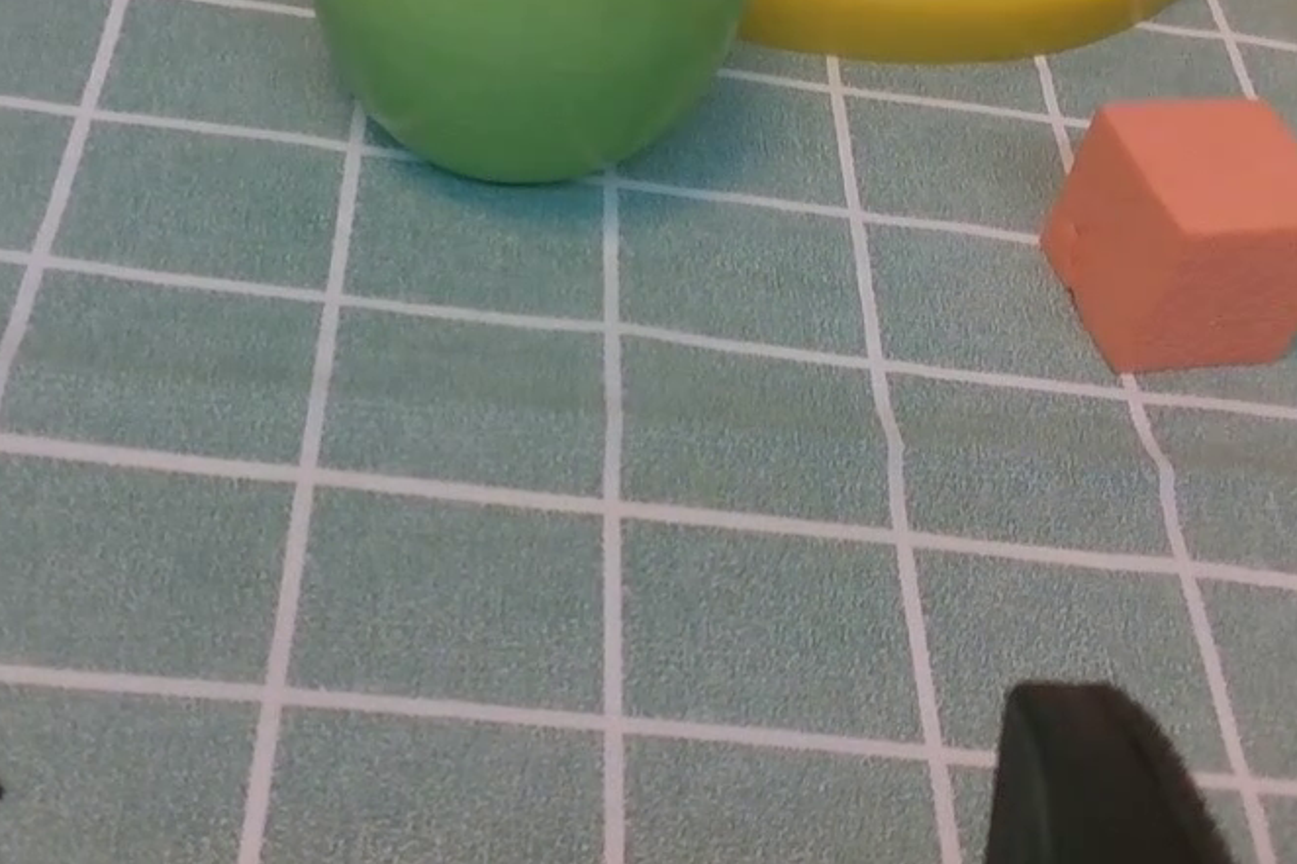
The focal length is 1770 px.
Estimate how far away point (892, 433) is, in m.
0.307
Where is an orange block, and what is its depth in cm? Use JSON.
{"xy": [1203, 226], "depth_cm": 30.7}
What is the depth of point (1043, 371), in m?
0.325
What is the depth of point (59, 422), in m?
0.274
